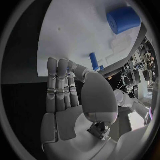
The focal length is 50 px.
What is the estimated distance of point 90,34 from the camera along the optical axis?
0.072m

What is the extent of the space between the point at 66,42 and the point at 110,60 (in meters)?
0.231

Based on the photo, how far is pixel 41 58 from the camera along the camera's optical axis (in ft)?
0.282

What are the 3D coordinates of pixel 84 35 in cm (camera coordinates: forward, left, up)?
(7.3, -1.2, 7.2)

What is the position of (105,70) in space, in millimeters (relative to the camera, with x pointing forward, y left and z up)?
(442, -298, 80)

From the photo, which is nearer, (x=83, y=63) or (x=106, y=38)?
(x=106, y=38)

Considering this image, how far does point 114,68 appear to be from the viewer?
0.447 meters

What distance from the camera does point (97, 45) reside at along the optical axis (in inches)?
4.01

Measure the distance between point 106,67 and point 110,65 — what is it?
4.0 cm

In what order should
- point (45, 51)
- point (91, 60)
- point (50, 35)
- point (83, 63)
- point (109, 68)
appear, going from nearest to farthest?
point (50, 35) < point (45, 51) < point (91, 60) < point (83, 63) < point (109, 68)

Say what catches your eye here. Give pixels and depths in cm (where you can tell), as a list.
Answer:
- big cylinder (123,19)
- peg (94,61): 10.6 cm

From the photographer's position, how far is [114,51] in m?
0.132

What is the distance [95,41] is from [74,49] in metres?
0.056

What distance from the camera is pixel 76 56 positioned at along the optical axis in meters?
0.128

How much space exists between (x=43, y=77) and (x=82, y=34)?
21.8cm

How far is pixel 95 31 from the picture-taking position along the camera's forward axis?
0.219 ft

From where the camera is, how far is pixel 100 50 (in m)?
0.125

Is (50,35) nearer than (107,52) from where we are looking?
Yes
